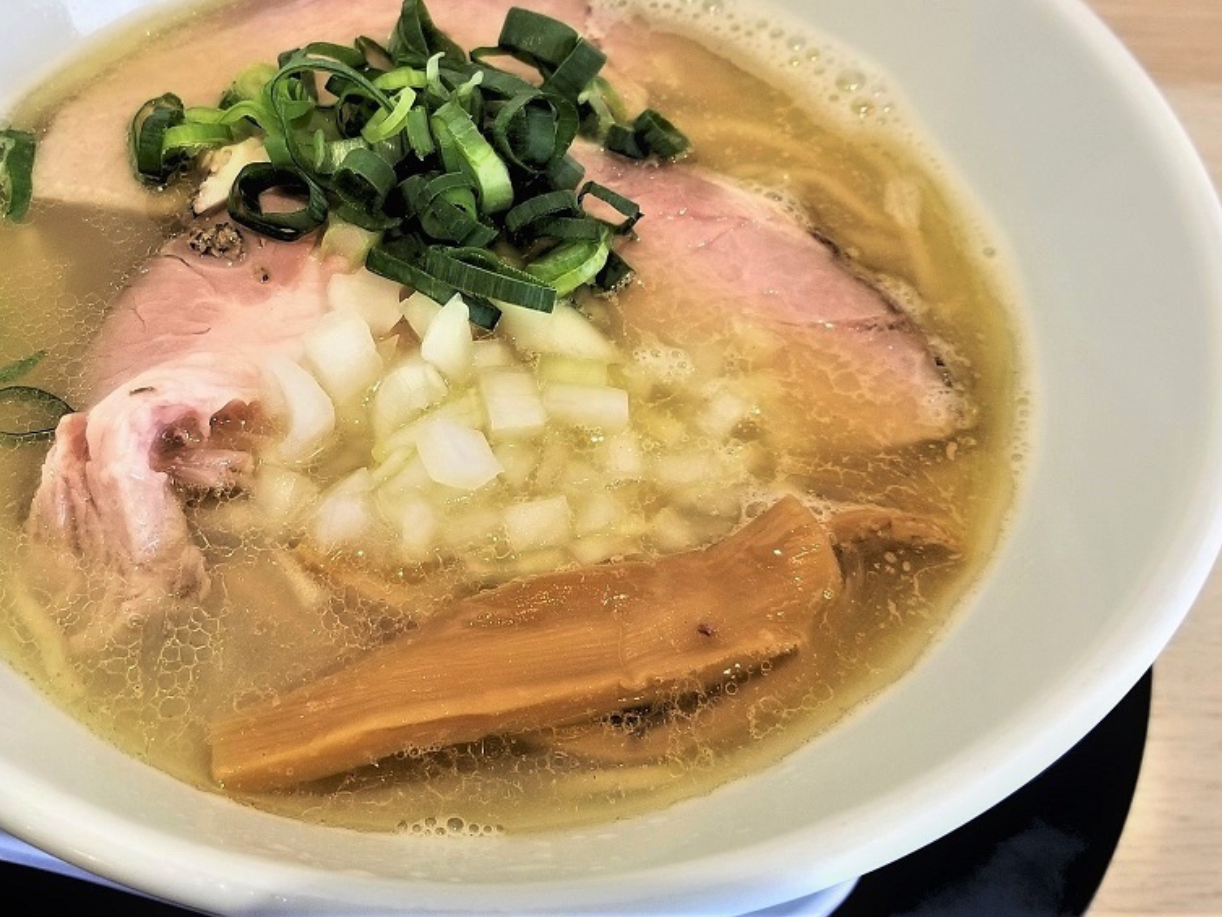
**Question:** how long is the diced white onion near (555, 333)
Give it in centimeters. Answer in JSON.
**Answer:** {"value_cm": 1.6}

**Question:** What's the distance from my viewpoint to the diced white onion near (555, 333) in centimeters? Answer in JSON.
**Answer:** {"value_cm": 19.7}

